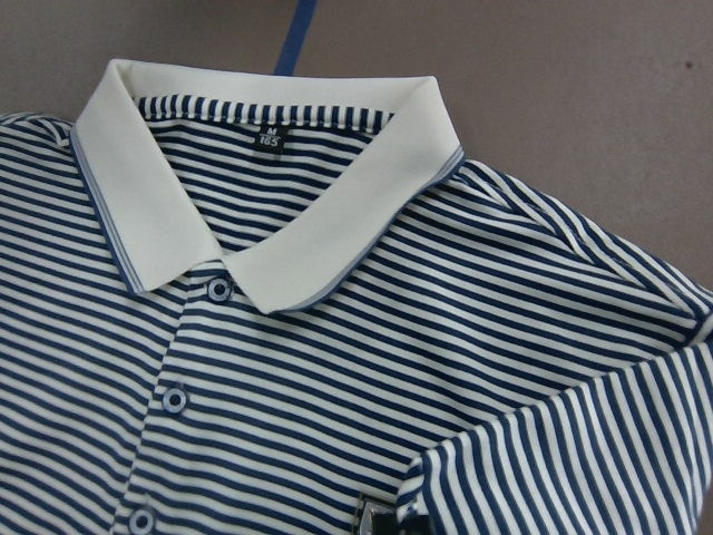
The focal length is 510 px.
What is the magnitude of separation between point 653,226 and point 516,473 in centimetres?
12.2

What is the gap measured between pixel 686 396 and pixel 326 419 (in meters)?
0.137

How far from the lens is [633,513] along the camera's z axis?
17.8 centimetres

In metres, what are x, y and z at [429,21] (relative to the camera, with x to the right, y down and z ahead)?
(0.036, -0.123, 0.260)

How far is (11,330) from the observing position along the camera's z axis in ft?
0.799

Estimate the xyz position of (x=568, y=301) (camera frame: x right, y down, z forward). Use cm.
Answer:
(8.8, 1.5, 21.5)

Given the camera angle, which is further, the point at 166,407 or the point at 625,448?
the point at 166,407

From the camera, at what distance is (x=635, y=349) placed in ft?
0.676

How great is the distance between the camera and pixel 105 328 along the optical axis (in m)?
0.239

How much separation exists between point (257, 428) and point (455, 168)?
0.458 feet

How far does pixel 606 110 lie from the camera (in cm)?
23.6

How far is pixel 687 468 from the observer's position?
0.593ft

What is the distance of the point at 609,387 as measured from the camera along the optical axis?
193 mm

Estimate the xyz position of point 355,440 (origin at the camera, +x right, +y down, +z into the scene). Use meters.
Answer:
(-0.001, 0.072, 0.211)

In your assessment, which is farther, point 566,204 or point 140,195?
point 140,195

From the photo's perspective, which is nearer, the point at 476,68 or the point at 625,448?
the point at 625,448

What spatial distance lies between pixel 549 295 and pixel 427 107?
100mm

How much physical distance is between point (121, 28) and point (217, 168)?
0.353 feet

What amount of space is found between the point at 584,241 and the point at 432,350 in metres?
0.079

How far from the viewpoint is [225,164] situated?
255 mm

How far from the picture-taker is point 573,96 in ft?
0.788

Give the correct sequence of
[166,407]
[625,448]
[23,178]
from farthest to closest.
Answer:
[23,178]
[166,407]
[625,448]

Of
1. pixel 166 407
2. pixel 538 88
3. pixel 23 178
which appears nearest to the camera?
pixel 166 407
